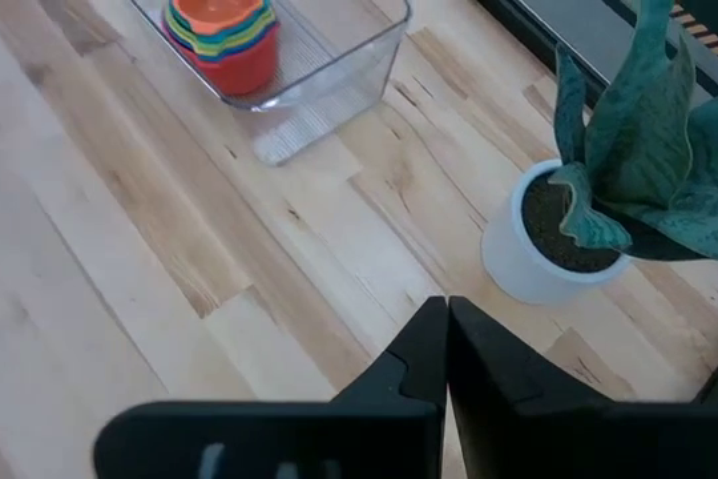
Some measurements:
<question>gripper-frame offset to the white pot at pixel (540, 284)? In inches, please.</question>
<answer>right by 3.3; down by 3.2; forward by 7.3</answer>
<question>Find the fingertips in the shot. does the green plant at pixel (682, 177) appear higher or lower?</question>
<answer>higher</answer>
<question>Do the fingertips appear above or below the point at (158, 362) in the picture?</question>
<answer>above</answer>
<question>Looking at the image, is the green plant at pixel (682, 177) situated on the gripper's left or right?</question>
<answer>right</answer>
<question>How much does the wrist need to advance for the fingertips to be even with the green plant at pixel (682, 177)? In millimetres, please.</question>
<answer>90</answer>
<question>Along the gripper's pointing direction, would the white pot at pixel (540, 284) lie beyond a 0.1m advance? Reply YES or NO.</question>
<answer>YES</answer>
